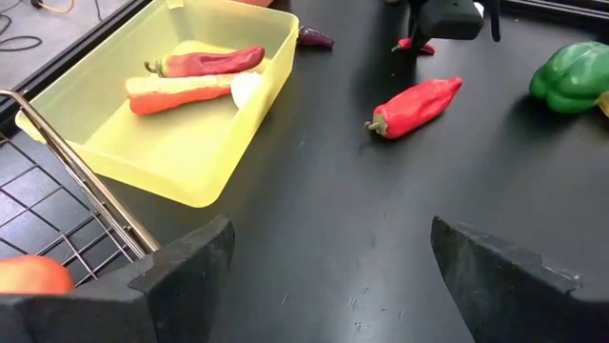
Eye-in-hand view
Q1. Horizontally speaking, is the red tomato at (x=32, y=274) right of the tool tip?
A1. no

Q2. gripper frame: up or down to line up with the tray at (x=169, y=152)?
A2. In the gripper frame, the vertical direction toward the tray at (x=169, y=152) is down.

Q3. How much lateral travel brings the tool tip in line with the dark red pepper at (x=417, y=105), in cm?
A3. 11.2 cm to the right, more or less.

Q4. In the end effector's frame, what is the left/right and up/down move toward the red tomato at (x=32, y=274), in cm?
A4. It's 19.4 cm to the left and 7.8 cm down.

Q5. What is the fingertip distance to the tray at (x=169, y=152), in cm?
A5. 27.8 cm.

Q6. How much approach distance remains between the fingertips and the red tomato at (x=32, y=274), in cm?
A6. The red tomato at (x=32, y=274) is 7.2 cm ahead.

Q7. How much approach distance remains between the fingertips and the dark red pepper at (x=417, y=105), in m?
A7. Around 0.253 m forward.

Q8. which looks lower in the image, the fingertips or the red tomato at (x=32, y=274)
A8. The red tomato at (x=32, y=274) is lower in the image.

